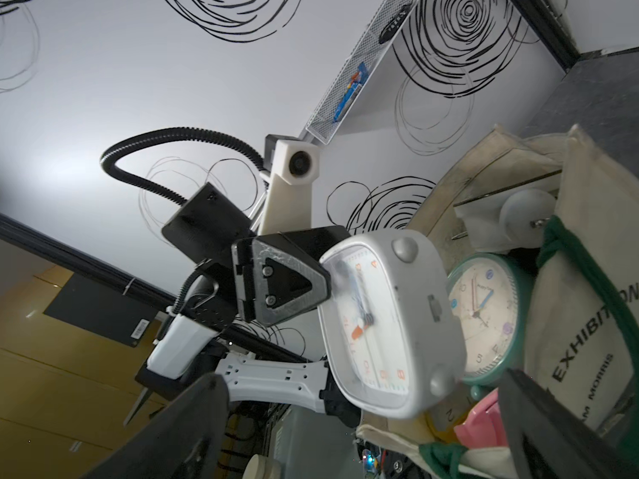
If the camera were focused on the teal round clock at (488, 284), would switching to the white alarm clock at (389, 324) mean focusing farther away?
Answer: No.
Which direction would be a mistaken instruction for sliding from the white alarm clock at (389, 324) over to the teal round clock at (488, 284) in this image, left or right?
Answer: Left.
If the hand sits mid-frame, which side of it, right or left, has less room to spare because of the teal round clock at (488, 284)?
Answer: Right.
